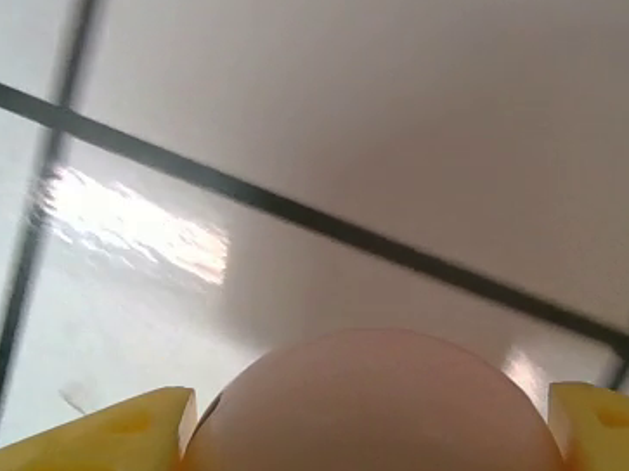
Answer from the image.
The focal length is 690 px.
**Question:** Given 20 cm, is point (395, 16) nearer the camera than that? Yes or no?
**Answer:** Yes.

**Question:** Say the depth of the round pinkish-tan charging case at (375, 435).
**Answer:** 8.0 cm.

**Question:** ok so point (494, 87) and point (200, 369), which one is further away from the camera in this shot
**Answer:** Point (200, 369).

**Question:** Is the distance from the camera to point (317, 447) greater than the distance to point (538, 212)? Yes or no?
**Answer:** No.

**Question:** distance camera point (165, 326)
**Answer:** 12.2 cm.

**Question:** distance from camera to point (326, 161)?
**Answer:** 10.6 cm.

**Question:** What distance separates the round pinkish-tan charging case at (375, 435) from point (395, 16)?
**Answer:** 5.7 cm.

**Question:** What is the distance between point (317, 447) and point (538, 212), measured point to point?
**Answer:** 4.9 cm.

